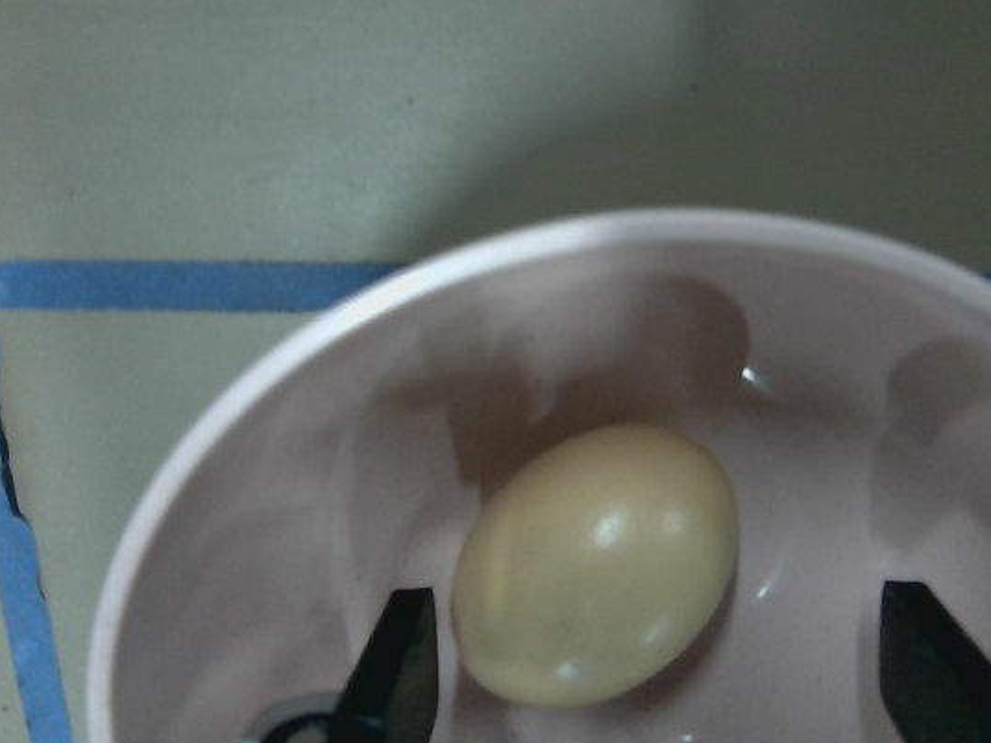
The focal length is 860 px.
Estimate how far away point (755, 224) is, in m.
0.09
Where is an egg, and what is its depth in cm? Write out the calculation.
Pixel: (596, 588)
Opposite edges: (480, 683), (709, 454)
Size in the image = sqrt((709 - 480)^2 + (683 - 454)^2) = 324 px
Actual size: about 5.6 cm
Depth = focal length * actual size / size in the image = 860 * 5.6 / 324 = 14.9 cm
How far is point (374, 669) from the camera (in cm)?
12.2
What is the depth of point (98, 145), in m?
0.16
